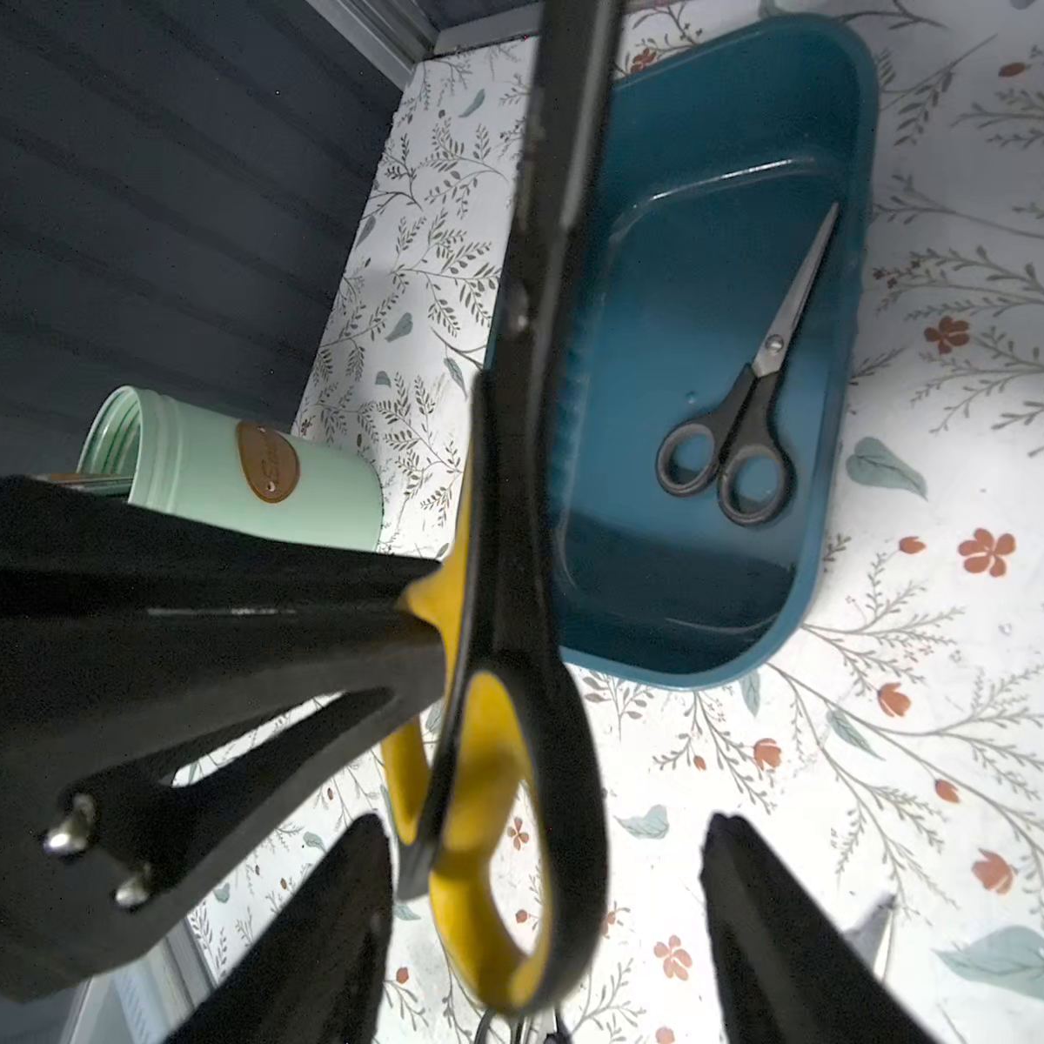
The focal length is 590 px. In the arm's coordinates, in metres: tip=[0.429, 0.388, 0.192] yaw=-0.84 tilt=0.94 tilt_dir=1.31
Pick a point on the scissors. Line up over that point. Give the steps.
Scissors: pixel (733, 429)
Going straight down, the gripper lands at: (823, 758)
Error right in the picture ≈ -0.021 m
Error up in the picture ≈ 0.132 m
Picture right, in the arm's axes = (cos(yaw), sin(yaw)) = (cos(-0.84), sin(-0.84)) = (0.667, -0.745)
Picture up, in the arm's axes = (-sin(yaw), cos(yaw)) = (0.745, 0.667)
Move = error right * picture right + error up * picture up = -0.021 * (0.667, -0.745) + 0.132 * (0.745, 0.667) = (0.084, 0.104) m
Goal = tip + move = (0.429, 0.388) + (0.084, 0.104) = (0.513, 0.492) m
Distance to move = sqrt(0.084^2 + 0.104^2) = 0.134 m
Lined up to begin with (within 0.02 m)? 0.134 >= 0.02, so no
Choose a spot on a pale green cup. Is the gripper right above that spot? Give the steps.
Pale green cup: pixel (229, 472)
Going straight down, the gripper lands at: (823, 758)
Error right in the picture ≈ -0.283 m
Error up in the picture ≈ 0.135 m
Picture right, in the arm's axes = (cos(yaw), sin(yaw)) = (cos(-0.84), sin(-0.84)) = (0.667, -0.745)
Picture up, in the arm's axes = (-sin(yaw), cos(yaw)) = (0.745, 0.667)
Move = error right * picture right + error up * picture up = -0.283 * (0.667, -0.745) + 0.135 * (0.745, 0.667) = (-0.088, 0.301) m
Goal = tip + move = (0.429, 0.388) + (-0.088, 0.301) = (0.341, 0.689) m
Distance to move = sqrt((-0.088)^2 + 0.301^2) = 0.314 m
Lined up (within 0.02 m)? 0.314 >= 0.02, so no
